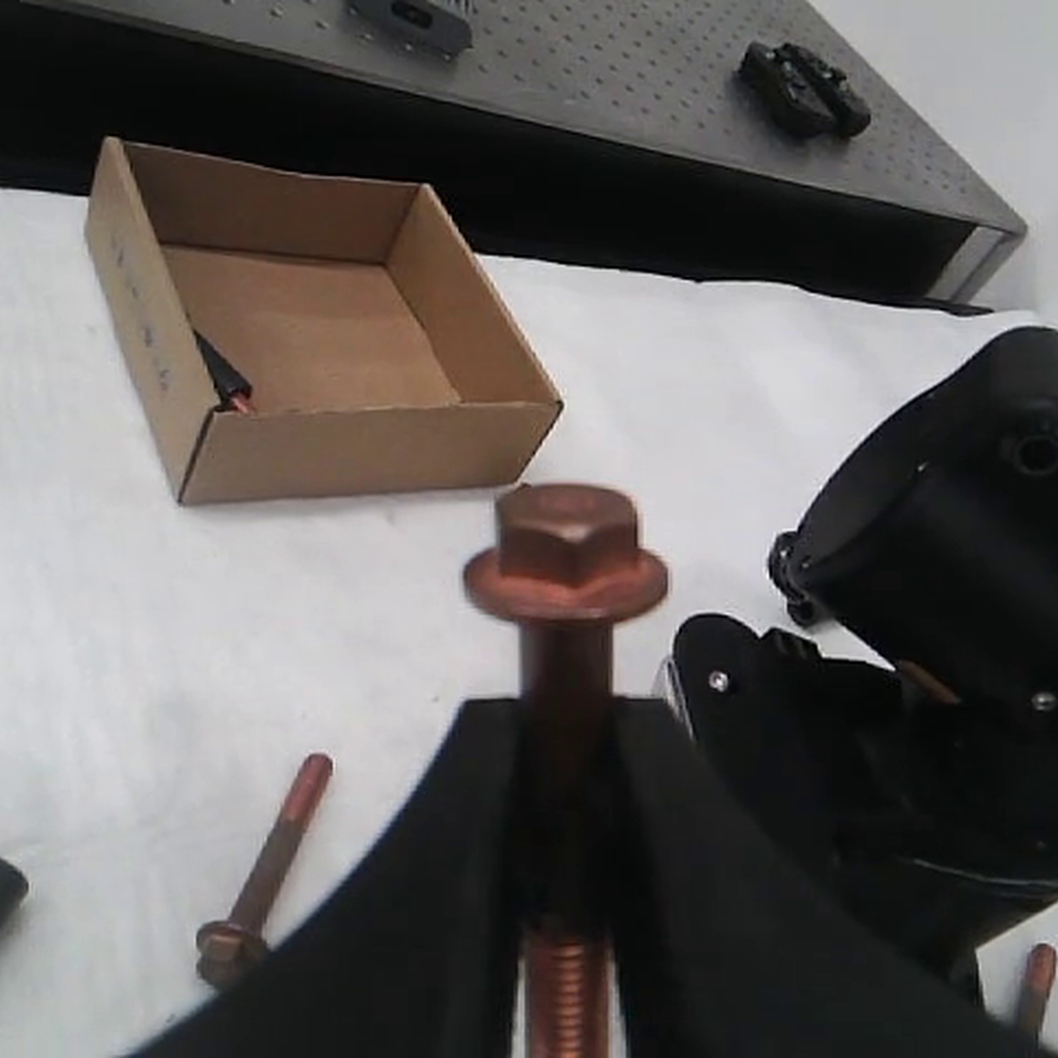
Q: Of the two upright gridlines in a rule-of-thirds overlay, which one, left or right, is closer to the cardboard box at (344, 296)?
(A) left (B) right
A: (A) left
Q: Swinging the camera to the left, is the cardboard box at (344, 296) lost from view earlier or later than the middle of the current shot?
(A) earlier (B) later
A: (B) later
